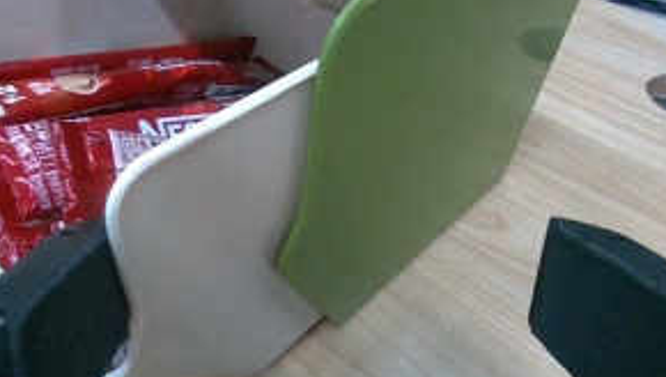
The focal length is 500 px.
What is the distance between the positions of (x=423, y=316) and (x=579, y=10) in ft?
0.979

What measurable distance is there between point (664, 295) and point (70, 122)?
15.1cm

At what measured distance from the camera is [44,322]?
6.0 cm

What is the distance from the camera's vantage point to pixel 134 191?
0.243ft

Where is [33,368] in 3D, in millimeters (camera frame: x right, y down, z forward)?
(-38, 23, 57)

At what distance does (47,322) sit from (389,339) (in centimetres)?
14.5

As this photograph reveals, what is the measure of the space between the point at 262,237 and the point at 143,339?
1.27 inches

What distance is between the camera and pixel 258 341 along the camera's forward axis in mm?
154

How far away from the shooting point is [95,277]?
73 millimetres

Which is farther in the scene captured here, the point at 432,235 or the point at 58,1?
the point at 432,235

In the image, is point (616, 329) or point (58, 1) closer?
point (616, 329)

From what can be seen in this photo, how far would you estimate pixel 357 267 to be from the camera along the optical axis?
6.54 inches

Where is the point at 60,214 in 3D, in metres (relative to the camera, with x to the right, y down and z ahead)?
(-0.083, 0.008, 0.143)

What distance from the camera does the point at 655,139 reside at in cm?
28.5

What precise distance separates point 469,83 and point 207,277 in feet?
0.324

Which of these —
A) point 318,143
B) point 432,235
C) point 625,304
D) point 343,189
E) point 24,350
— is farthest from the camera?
point 432,235

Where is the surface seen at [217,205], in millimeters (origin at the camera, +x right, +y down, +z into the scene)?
(-21, 3, 89)

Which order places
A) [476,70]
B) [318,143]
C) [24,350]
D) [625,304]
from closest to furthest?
[24,350] → [625,304] → [318,143] → [476,70]

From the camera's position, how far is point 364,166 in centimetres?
13.0

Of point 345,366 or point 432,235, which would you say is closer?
point 345,366

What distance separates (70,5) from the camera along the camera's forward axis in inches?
7.06

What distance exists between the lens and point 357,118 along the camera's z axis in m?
0.114

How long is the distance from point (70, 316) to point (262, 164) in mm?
42
